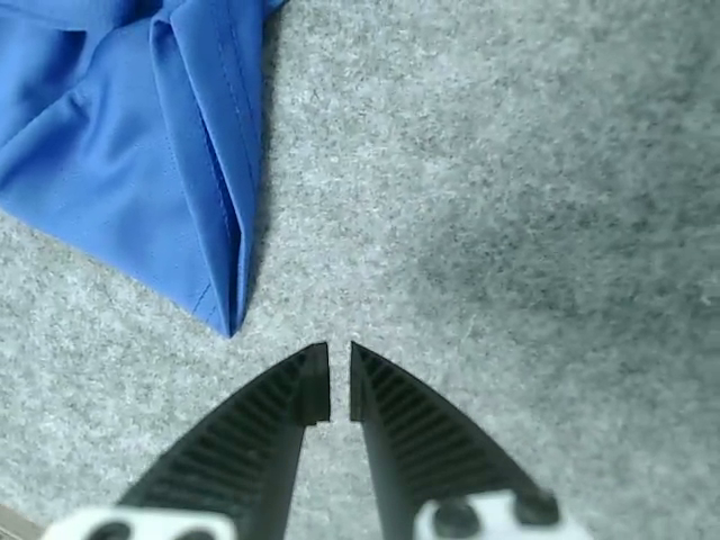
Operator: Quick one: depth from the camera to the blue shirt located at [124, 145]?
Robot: Somewhere near 15.7 cm.
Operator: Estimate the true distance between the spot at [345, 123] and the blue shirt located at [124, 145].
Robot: ~6.9 cm
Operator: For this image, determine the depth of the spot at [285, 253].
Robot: Its depth is about 16.1 cm.
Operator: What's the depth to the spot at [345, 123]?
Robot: About 15.0 cm.
